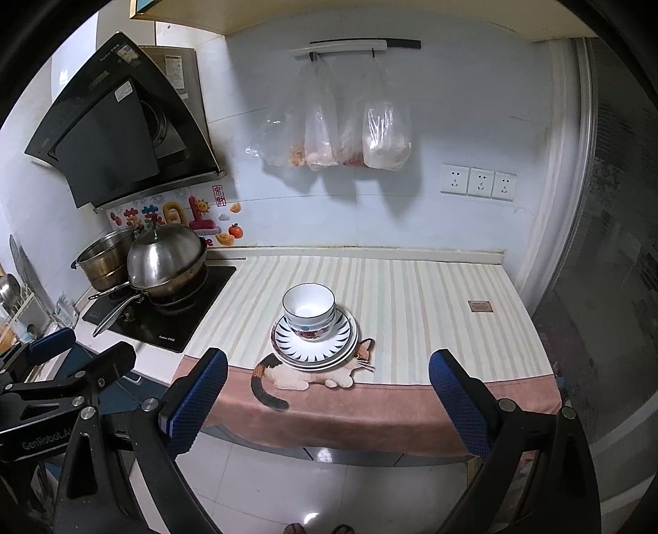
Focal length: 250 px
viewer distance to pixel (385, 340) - 61.0 centimeters
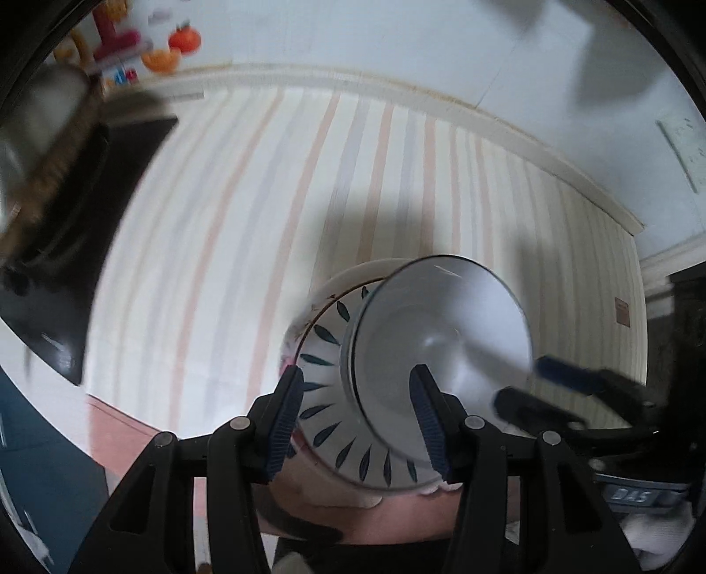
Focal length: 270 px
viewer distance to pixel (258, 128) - 33.3 centimeters
